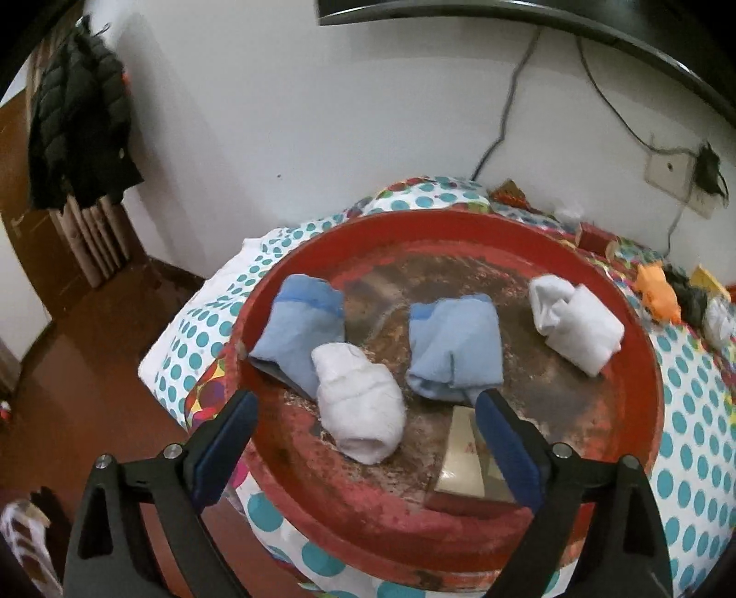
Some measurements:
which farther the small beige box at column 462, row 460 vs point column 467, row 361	Point column 467, row 361
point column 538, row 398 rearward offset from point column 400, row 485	29 mm
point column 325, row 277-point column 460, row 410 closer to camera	Point column 460, row 410
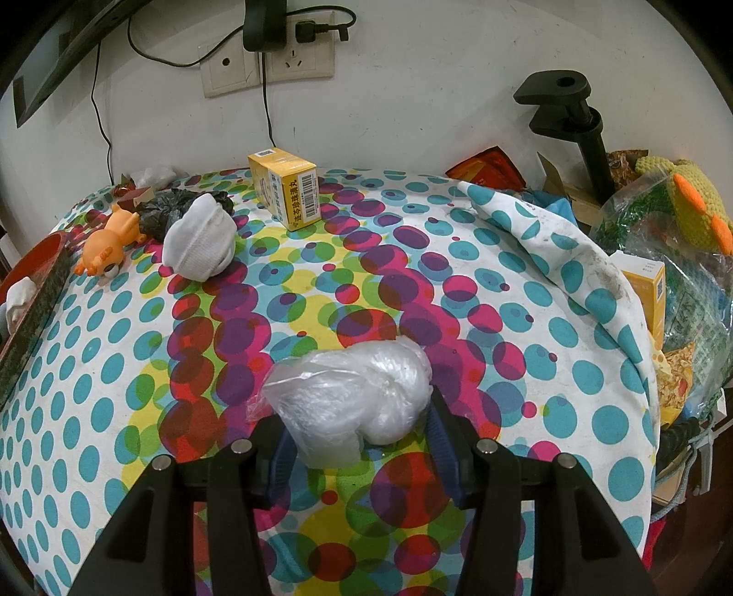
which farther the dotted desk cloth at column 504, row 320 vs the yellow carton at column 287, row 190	The yellow carton
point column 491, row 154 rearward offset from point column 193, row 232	96 mm
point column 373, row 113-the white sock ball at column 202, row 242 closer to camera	The white sock ball at column 202, row 242
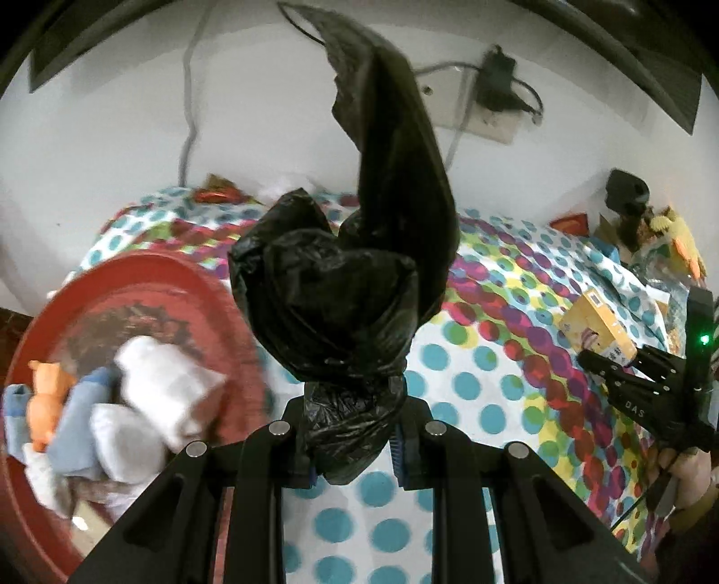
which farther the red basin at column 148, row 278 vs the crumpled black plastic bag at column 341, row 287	The red basin
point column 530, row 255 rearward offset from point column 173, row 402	190 mm
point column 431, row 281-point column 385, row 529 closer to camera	Point column 431, row 281
